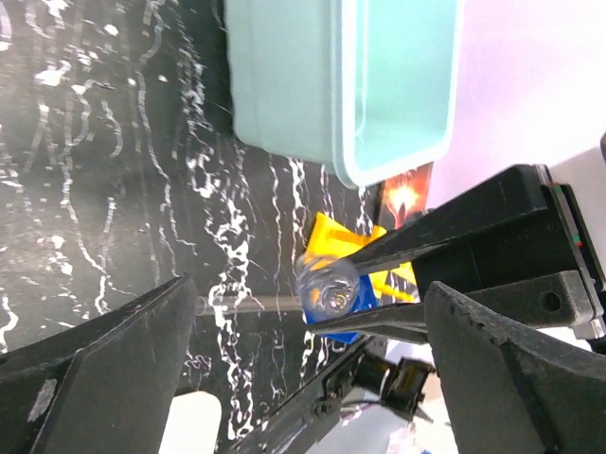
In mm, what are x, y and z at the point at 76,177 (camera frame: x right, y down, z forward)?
(-159, -35, 290)

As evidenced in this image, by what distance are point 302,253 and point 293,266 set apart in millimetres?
23

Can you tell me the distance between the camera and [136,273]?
34.3 cm

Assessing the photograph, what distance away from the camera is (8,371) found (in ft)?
0.20

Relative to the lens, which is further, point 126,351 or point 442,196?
point 442,196

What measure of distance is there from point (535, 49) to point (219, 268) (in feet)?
2.04

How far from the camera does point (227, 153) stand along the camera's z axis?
0.39 meters

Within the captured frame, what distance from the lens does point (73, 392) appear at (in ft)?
0.24

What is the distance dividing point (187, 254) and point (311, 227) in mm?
191

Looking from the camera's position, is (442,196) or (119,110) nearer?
(119,110)

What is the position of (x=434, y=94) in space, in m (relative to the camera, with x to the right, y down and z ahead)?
(0.142, -0.144, 0.440)

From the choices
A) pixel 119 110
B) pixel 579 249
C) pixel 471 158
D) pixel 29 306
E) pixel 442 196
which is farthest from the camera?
pixel 442 196

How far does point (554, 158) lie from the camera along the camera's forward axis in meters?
0.68

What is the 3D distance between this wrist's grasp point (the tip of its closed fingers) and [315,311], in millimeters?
65

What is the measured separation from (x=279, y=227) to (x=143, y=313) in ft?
1.23

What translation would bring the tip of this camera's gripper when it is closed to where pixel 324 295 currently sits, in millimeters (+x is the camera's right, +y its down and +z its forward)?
(10, 16, 58)

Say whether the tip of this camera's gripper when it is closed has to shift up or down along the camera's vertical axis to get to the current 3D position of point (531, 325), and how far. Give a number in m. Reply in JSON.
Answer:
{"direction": "down", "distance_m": 0.023}

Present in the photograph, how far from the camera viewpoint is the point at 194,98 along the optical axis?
0.35 m

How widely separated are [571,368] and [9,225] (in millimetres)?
307

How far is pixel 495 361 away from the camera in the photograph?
0.09m

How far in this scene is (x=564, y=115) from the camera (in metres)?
0.66

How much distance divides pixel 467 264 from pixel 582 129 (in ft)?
1.99

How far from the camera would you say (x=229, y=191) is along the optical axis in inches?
15.96

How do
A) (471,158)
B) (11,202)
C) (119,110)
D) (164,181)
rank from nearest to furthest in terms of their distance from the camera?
(11,202), (119,110), (164,181), (471,158)

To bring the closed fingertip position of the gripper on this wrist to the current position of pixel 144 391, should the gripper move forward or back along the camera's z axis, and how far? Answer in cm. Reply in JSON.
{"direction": "back", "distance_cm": 4.6}

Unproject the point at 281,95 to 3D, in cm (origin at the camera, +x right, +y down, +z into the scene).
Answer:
(-1.7, -10.6, 33.0)

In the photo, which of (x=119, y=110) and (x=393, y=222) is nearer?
(x=119, y=110)
